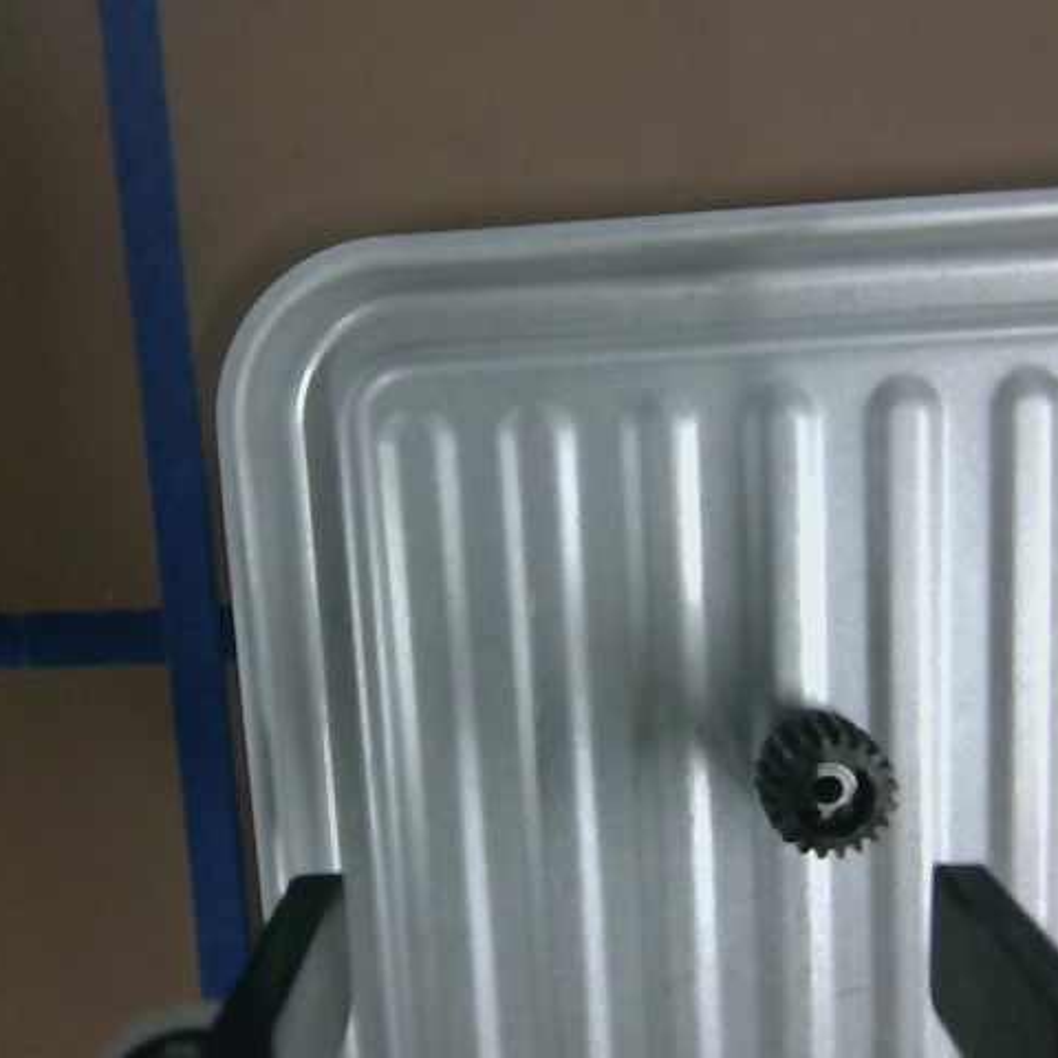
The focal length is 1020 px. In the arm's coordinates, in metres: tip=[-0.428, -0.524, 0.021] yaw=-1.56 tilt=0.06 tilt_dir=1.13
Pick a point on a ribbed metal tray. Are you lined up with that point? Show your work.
Ribbed metal tray: at (585, 494)
Spot straight below the gripper: (633, 857)
Error right in the picture ≈ -0.007 m
Error up in the picture ≈ 0.064 m
Picture right, in the arm's axes = (cos(yaw), sin(yaw)) = (cos(-1.56), sin(-1.56)) = (0.011, -1.000)
Picture up, in the arm's axes = (-sin(yaw), cos(yaw)) = (1.000, 0.011)
Move = error right × picture right + error up × picture up = -0.007 × (0.011, -1.000) + 0.064 × (1.000, 0.011) = (0.064, 0.008) m
Goal = tip + move = (-0.428, -0.524) + (0.064, 0.008) = (-0.364, -0.516) m
Distance to move = √(0.064² + 0.008²) = 0.064 m
Lined up (within 0.02 m)? 0.064 ≥ 0.02, so no
